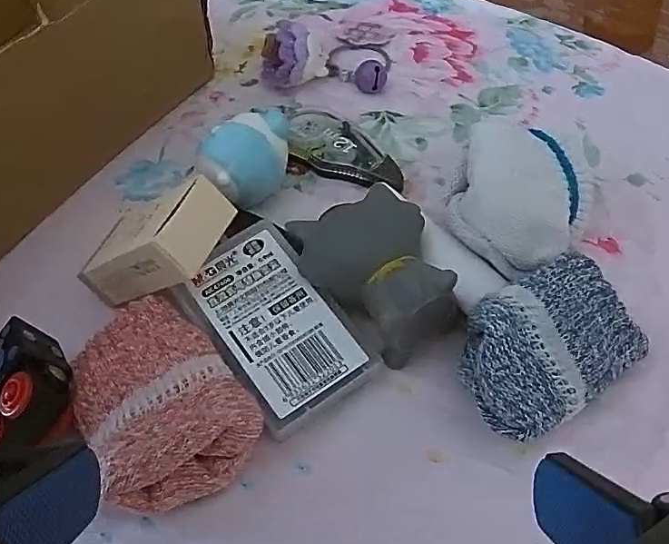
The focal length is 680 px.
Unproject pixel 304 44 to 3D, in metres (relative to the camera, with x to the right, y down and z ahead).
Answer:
(-0.018, -0.139, 0.398)

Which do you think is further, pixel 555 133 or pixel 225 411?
pixel 555 133

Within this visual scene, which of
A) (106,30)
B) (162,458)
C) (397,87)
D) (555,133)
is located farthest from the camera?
(397,87)

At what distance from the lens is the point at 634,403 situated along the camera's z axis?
264 mm

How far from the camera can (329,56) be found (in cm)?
43.7

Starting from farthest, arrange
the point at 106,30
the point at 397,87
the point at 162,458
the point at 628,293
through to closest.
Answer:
the point at 397,87, the point at 106,30, the point at 628,293, the point at 162,458

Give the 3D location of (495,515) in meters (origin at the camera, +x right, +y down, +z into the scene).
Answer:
(0.061, 0.092, 0.240)

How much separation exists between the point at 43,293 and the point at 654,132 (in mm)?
360

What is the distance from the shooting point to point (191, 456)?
0.245m

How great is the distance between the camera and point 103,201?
367 millimetres

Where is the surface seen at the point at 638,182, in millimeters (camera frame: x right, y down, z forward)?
(168, -50, 347)

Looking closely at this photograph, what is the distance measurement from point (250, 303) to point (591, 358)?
0.142 metres

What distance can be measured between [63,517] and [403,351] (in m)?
0.184

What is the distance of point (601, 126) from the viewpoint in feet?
1.243

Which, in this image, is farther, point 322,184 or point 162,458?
point 322,184

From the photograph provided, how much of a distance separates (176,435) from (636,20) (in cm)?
45.0

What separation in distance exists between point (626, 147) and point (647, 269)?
92mm

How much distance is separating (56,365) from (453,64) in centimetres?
30.9

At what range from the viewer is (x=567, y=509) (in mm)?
111

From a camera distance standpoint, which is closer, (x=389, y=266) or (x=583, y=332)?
(x=583, y=332)

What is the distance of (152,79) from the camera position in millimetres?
386

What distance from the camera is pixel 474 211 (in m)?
0.294

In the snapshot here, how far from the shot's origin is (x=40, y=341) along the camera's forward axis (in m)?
0.261
